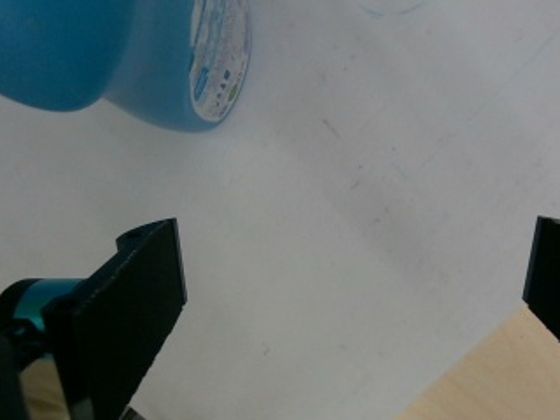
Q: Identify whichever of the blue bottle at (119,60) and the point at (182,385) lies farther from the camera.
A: the point at (182,385)
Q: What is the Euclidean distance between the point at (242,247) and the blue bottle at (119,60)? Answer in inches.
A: 6.7 in
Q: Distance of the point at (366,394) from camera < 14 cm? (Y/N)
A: N
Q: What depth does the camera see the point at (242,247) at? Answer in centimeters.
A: 25.4 cm
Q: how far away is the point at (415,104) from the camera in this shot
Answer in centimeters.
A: 23.2 cm
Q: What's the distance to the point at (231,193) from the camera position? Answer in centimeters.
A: 24.9 cm
